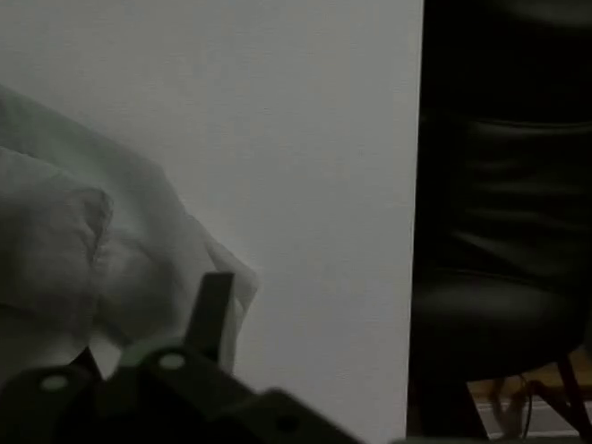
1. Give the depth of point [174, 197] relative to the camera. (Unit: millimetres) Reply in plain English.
Point [174, 197] is at a depth of 467 mm.
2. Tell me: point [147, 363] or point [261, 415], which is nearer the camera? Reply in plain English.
Between point [147, 363] and point [261, 415], the one more in the foreground is point [261, 415].
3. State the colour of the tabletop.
The tabletop is white, though it looks grey in the dim light.
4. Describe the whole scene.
A dimly lit view looks down on a pale, flat table with crumpled, thin whitish material on its left side. Dark gripper parts reach in from the bottom left. A shiny black chair stands beyond the table's right edge.
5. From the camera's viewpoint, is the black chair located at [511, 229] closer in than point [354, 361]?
no
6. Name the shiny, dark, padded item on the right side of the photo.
A black chair
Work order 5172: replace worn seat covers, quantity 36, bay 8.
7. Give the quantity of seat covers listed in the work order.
36 seat covers
